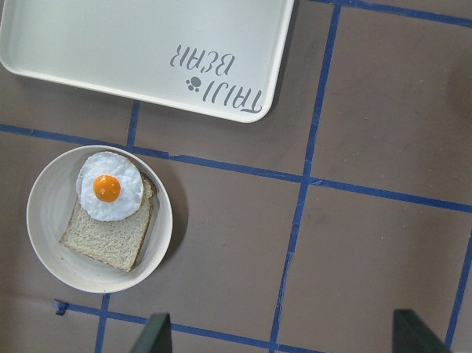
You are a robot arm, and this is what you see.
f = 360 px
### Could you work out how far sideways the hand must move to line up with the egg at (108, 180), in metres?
0.200 metres left.

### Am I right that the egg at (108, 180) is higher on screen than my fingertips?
Yes.

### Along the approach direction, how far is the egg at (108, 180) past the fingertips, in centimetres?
31.5 centimetres.

